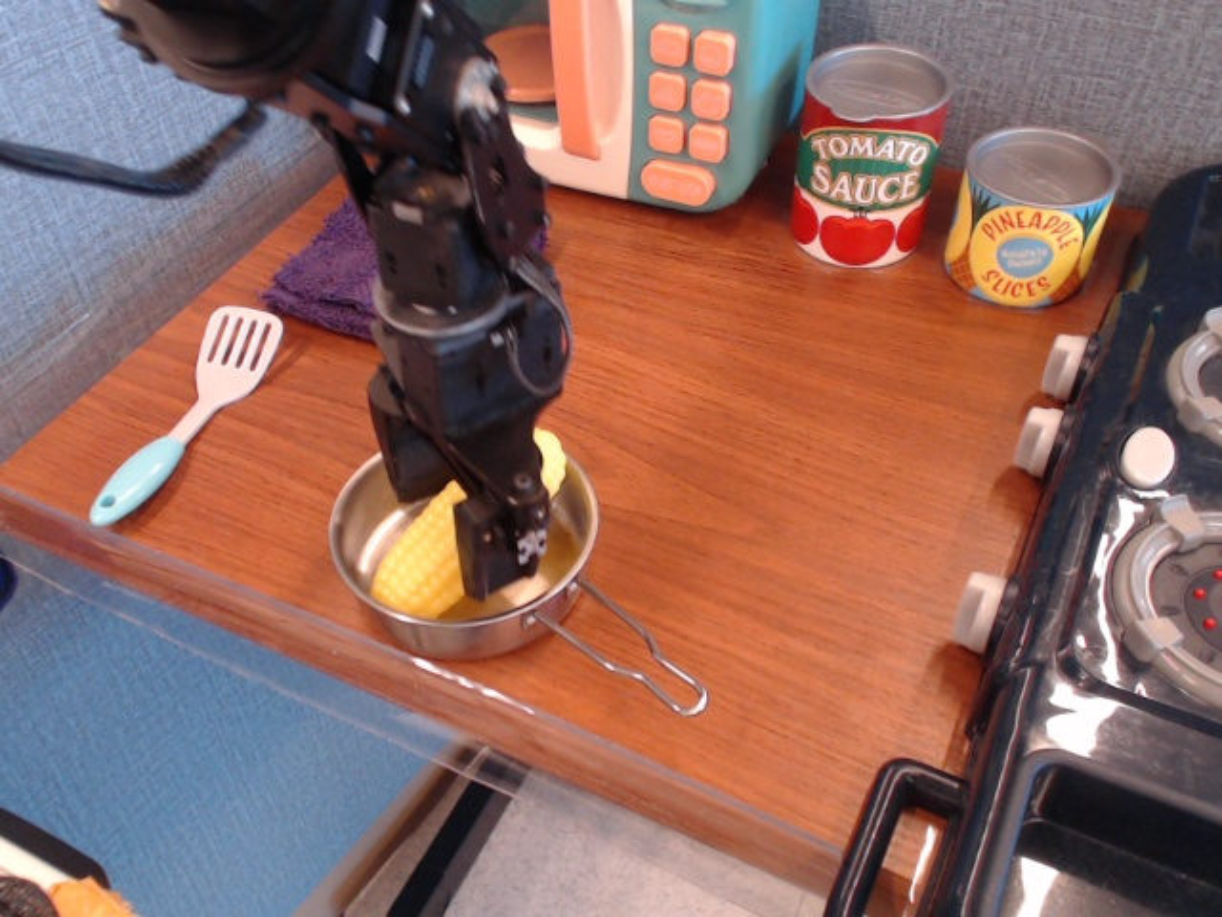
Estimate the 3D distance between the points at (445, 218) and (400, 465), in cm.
13.1
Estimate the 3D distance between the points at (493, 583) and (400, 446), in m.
0.060
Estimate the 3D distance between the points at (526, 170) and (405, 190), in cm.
3.4
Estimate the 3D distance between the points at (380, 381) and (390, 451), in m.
0.026
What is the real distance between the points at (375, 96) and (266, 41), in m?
0.050
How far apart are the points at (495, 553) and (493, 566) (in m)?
0.020
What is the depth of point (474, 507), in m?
0.363
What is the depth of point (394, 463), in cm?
41.6
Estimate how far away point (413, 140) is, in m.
0.271
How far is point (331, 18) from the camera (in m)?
0.217
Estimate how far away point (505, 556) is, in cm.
39.2
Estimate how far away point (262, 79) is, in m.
0.221
